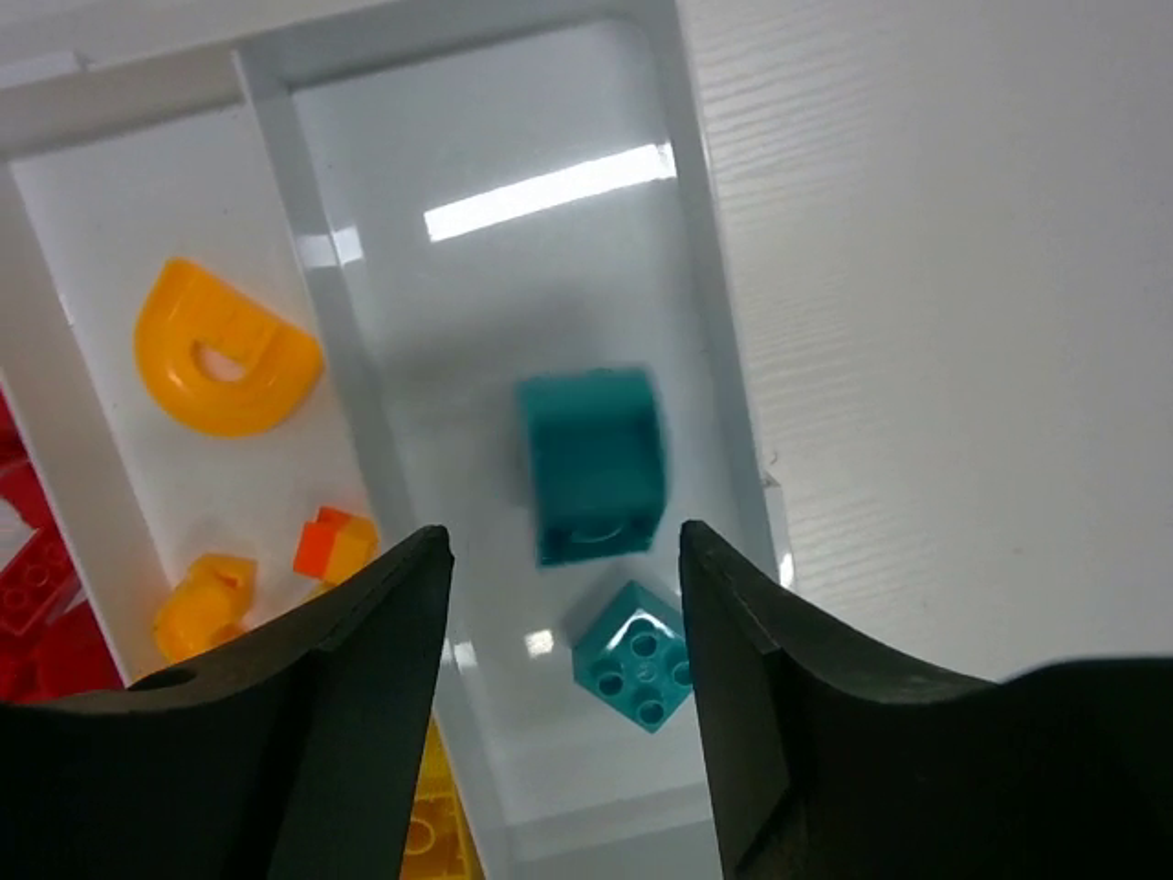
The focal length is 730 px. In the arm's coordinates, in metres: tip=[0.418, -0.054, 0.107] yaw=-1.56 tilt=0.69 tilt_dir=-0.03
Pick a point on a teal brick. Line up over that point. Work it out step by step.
Teal brick: pixel (591, 461)
Spot straight below the gripper: (564, 486)
Offset right in the image ≈ 0.007 m
Offset up in the image ≈ 0.007 m
Image right, in the arm's axes = (cos(yaw), sin(yaw)) = (cos(-1.56), sin(-1.56)) = (0.011, -1.000)
Image up, in the arm's axes = (-sin(yaw), cos(yaw)) = (1.000, 0.011)
Move = offset right × image right + offset up × image up = 0.007 × (0.011, -1.000) + 0.007 × (1.000, 0.011) = (0.007, -0.007) m
Target = tip + move = (0.418, -0.054) + (0.007, -0.007) = (0.425, -0.061) m
Length of the move = √(0.007² + (-0.007)²) = 0.010 m
Lined up to begin with (within 0.02 m)? 0.010 < 0.02, so yes
